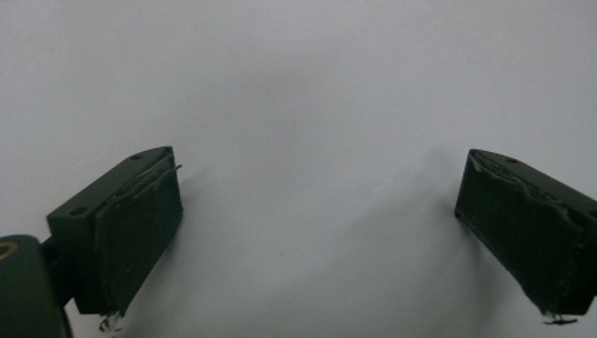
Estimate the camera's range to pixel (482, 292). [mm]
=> Pixel (482, 292) lies at roughly 117 mm from the camera.
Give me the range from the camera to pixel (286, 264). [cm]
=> The range from the camera to pixel (286, 264) is 11.9 cm.
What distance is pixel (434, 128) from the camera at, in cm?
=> Measured from the camera, pixel (434, 128) is 13.6 cm away.
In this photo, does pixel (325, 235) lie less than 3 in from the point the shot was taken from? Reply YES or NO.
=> NO
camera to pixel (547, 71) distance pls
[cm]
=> Pixel (547, 71) appears at a camera distance of 14.5 cm.
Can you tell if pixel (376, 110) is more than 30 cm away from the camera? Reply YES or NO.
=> NO
